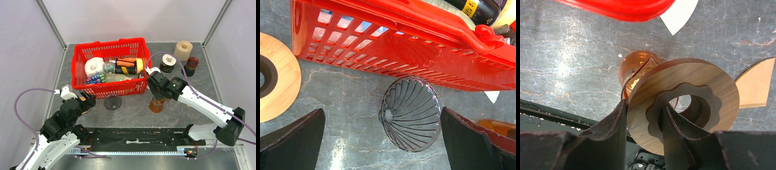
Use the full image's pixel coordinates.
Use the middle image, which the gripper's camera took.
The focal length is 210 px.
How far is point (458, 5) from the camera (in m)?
0.363
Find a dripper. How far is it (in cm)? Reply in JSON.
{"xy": [411, 114], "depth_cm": 36.8}
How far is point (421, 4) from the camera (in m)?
0.121
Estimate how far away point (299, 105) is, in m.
0.306
